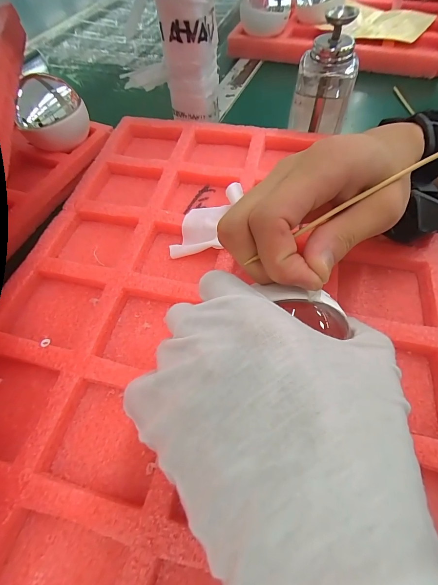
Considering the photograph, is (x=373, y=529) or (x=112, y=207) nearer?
(x=373, y=529)

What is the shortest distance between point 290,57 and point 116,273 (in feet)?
1.532

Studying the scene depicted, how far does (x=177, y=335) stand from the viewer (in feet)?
0.439

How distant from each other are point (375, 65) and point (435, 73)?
83 mm

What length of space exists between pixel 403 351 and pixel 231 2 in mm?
792

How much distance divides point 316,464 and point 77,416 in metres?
0.160

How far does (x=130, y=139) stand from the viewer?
0.328 metres

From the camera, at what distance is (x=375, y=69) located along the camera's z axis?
41.9 cm

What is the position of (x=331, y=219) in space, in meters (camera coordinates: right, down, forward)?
(0.057, -0.037, 0.143)

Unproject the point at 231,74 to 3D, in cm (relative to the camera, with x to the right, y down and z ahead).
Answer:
(2.0, -34.5, 44.1)

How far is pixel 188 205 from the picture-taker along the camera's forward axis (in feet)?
0.915

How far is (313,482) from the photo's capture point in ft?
0.268

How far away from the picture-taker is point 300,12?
0.462 metres

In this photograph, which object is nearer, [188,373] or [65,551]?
[188,373]

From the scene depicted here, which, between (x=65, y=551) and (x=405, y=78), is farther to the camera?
(x=405, y=78)

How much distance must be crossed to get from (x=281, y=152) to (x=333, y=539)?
32.4 centimetres

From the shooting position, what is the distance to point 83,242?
0.258 meters

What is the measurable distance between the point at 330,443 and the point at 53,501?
0.152 meters

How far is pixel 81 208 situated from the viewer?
0.261 metres

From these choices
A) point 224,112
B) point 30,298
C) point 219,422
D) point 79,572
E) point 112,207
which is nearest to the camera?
point 219,422

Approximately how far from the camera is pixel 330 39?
252 mm

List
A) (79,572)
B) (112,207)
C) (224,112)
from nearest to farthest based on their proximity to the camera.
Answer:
(79,572)
(112,207)
(224,112)

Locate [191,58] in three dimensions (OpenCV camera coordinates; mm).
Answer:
(-28, -239, 285)
